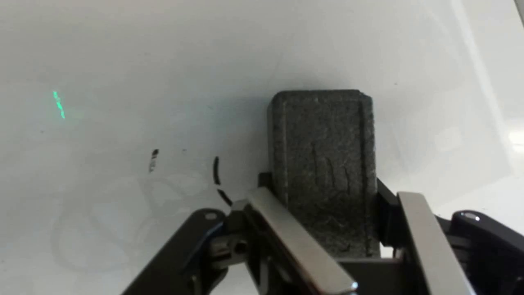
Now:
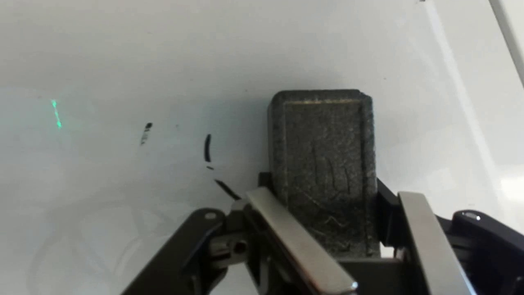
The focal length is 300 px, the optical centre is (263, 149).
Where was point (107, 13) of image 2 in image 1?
[100, 37]
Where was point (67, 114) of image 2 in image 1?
[72, 145]
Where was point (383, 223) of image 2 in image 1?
on the gripper
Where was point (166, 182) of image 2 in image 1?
[177, 206]
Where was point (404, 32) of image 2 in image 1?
[415, 32]
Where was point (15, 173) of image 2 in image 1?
[29, 207]
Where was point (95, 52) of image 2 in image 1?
[92, 80]
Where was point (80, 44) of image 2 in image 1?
[75, 72]
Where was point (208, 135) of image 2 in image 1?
[216, 157]
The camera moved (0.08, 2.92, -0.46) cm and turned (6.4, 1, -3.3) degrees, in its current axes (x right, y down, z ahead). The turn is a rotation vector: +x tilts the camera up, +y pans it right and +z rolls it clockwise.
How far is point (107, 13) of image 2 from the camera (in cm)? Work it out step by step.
In image 1: (100, 37)
Lens distortion: small
Without the rotation = (100, 37) rotated by (-6.4, -1, 3.3) degrees = (105, 64)
Parallax in y = 64 - 13 = 51 px
Pixels from centre = 64 - 149 = -85 px
Depth = (focal length · move down - pixels from centre · move ahead) / parallax = (300 · 2.92 - (-85) · (-0.46)) / 51 = (876 - 39.1) / 51 = 836.9 / 51 = 16.4 cm
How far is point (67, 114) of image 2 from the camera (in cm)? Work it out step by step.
In image 1: (72, 145)
Lens distortion: small
Without the rotation = (72, 145) rotated by (-6.4, -1, 3.3) degrees = (64, 167)
Parallax in y = 167 - 114 = 53 px
Pixels from centre = 167 - 149 = 18 px
Depth = (focal length · move down - pixels from centre · move ahead) / parallax = (300 · 2.92 - 18 · (-0.46)) / 53 = (876 - (-8.28)) / 53 = 884.28 / 53 = 16.7 cm
